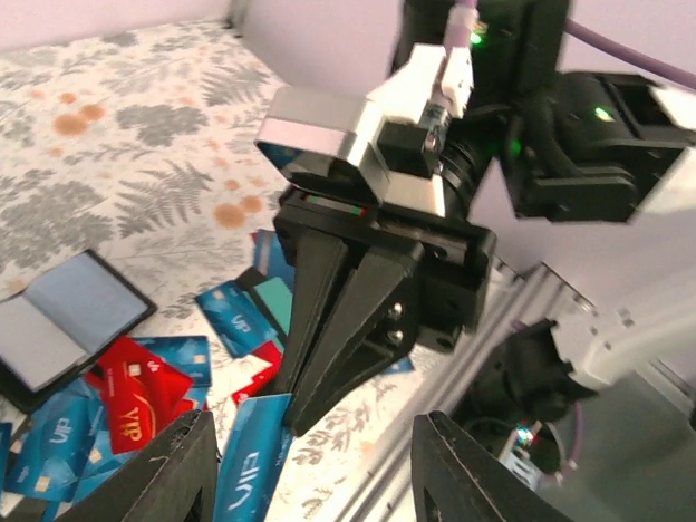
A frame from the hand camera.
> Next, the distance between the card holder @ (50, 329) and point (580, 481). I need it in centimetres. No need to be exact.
Roughly 61 cm in a straight line.
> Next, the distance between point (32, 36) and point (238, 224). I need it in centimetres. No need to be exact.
Roughly 41 cm in a straight line.
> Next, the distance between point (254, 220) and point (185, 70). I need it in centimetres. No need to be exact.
Roughly 31 cm in a straight line.
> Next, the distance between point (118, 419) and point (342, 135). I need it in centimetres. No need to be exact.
Roughly 38 cm in a straight line.
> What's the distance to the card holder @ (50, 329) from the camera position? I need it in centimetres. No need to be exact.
I'd say 44 cm.
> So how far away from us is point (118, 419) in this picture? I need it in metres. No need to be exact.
Roughly 0.42 m.
